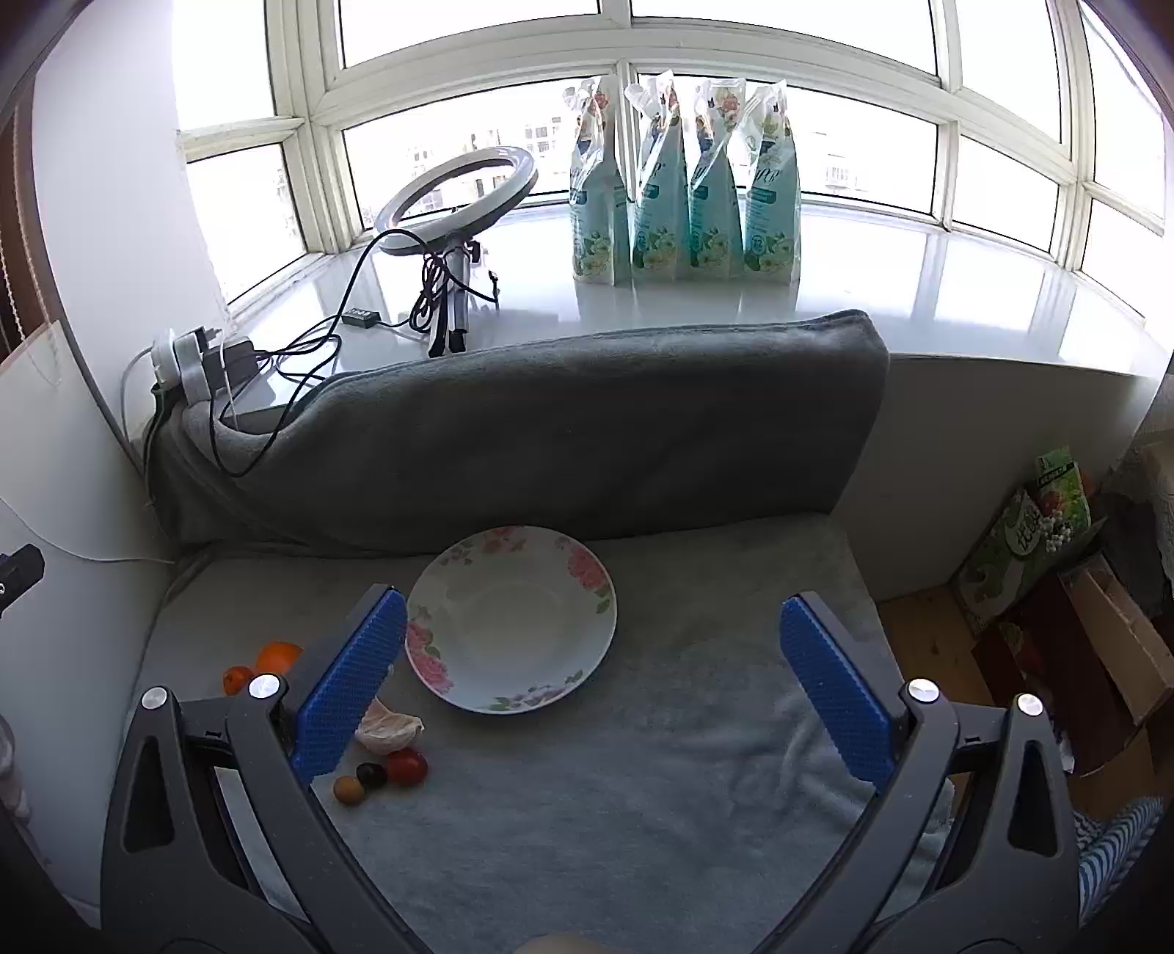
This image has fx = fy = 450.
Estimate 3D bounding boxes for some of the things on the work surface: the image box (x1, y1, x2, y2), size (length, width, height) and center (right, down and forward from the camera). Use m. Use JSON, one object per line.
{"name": "red cherry tomato", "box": [386, 747, 429, 787], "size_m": [0.034, 0.025, 0.020], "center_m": [-0.134, 0.221, 0.268]}
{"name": "white floral plate", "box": [406, 526, 616, 715], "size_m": [0.173, 0.167, 0.025], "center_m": [-0.064, 0.119, 0.363]}

